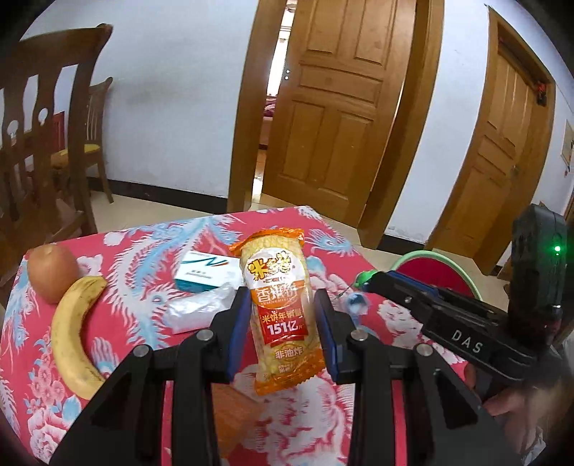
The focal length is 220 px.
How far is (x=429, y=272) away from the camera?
40.6cm

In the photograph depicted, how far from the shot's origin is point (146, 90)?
932mm

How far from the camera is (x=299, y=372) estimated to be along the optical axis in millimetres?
106

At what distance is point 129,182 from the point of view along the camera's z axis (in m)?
1.31

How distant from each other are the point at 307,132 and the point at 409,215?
0.88 metres

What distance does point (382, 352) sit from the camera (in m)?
0.07

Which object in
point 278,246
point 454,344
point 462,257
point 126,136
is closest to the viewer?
point 454,344

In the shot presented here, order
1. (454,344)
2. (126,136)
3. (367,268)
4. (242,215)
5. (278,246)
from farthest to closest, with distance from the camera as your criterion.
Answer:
(126,136) > (242,215) > (367,268) > (278,246) > (454,344)

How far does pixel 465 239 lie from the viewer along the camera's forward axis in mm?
1480

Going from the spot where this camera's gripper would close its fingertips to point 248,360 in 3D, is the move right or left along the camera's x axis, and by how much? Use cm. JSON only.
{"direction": "left", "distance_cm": 3.3}

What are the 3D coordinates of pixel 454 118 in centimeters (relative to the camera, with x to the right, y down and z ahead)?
(97.1, -67.6, 83.0)

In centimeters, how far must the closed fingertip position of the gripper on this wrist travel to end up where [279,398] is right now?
10.6

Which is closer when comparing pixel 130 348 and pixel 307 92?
pixel 130 348

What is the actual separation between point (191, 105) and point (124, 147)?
0.63m

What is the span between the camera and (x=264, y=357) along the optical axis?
0.11 m

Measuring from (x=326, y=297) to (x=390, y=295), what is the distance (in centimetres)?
7.5

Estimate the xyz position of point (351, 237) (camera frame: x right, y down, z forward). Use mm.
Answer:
(457, 5, 1458)

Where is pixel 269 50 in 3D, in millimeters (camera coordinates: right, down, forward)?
(-78, -987, 850)

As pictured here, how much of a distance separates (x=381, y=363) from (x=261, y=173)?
2.03 m

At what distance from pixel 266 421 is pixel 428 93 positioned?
1.36 m

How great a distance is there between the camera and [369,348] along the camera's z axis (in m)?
0.07

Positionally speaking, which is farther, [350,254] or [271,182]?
[271,182]

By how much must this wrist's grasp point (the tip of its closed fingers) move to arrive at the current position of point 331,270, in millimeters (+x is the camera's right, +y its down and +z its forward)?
(67, 12, 173)

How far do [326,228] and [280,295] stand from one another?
29.6cm

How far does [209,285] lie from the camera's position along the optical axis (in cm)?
21.9

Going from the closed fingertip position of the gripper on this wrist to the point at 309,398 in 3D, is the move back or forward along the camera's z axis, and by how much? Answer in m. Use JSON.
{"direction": "forward", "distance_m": 0.025}

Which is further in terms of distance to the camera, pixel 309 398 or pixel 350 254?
pixel 350 254
